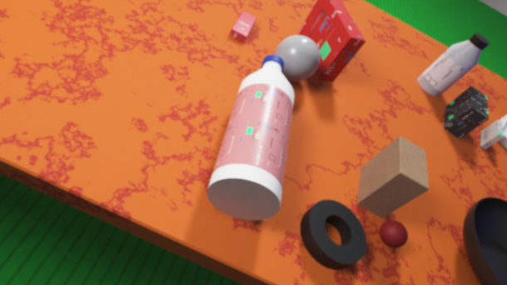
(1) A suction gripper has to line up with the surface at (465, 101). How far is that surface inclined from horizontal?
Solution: 90 degrees
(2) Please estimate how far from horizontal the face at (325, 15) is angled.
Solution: 90 degrees
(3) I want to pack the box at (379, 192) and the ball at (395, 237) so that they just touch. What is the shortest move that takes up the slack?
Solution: 11 millimetres
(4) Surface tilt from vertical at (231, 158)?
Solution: 41 degrees
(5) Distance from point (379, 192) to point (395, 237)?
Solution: 48 millimetres
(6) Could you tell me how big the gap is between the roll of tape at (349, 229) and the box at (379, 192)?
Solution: 34 millimetres
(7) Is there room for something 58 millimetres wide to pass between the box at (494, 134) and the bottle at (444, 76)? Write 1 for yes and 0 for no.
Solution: 1
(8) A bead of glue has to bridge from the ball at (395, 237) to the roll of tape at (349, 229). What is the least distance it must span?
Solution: 30 millimetres
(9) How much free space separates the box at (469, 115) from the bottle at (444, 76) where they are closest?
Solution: 25 millimetres
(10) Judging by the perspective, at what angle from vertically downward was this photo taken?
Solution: 43 degrees
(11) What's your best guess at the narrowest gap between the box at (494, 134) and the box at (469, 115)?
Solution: 44 millimetres
